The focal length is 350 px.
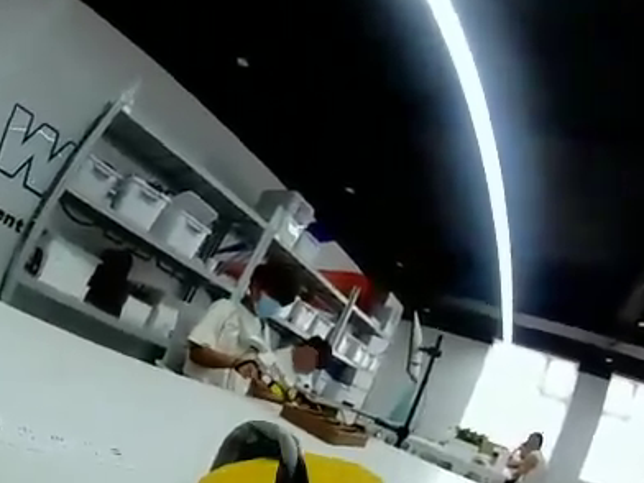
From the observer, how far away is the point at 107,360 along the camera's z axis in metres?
0.486

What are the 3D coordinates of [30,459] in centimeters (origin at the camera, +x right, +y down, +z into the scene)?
(-20.9, 14.6, 14.4)

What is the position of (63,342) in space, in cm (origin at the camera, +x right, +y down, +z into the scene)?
(-40.8, 14.4, 42.0)

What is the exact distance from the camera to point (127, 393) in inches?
16.01

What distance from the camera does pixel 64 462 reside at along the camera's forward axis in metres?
0.172

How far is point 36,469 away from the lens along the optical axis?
0.460 ft

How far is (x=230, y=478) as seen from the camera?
75 millimetres

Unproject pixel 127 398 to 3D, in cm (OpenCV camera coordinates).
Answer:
(-26.8, 20.9, 38.8)

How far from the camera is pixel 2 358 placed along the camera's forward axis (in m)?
0.236

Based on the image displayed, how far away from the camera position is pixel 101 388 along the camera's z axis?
358 mm

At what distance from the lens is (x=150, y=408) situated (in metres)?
0.403

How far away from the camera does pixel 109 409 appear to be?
31.8cm
